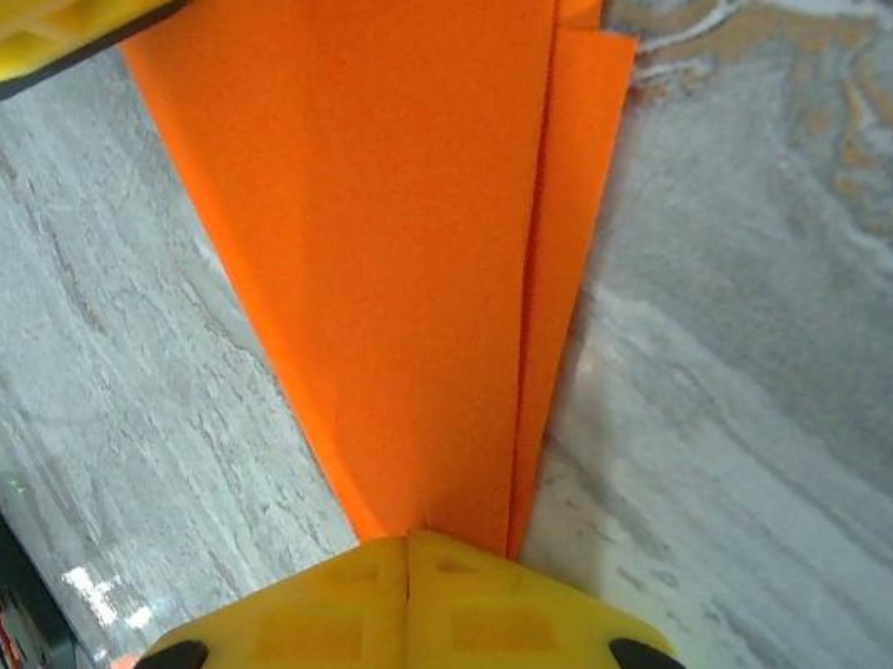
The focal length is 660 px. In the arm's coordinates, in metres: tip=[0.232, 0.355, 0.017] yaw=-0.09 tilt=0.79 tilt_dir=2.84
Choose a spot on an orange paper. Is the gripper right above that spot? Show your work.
Orange paper: pixel (387, 121)
Spot straight below the gripper: (420, 561)
Offset right in the picture ≈ -0.001 m
Offset up in the picture ≈ 0.061 m
Picture right, in the arm's axes = (cos(yaw), sin(yaw)) = (cos(-0.09), sin(-0.09)) = (0.996, -0.090)
Picture up, in the arm's axes = (-sin(yaw), cos(yaw)) = (0.090, 0.996)
Move = offset right × picture right + offset up × picture up = -0.001 × (0.996, -0.090) + 0.061 × (0.090, 0.996) = (0.004, 0.061) m
Goal = tip + move = (0.232, 0.355) + (0.004, 0.061) = (0.236, 0.416) m
Distance to move = √(0.004² + 0.061²) = 0.061 m
Lined up (within 0.02 m)? 0.061 ≥ 0.02, so no
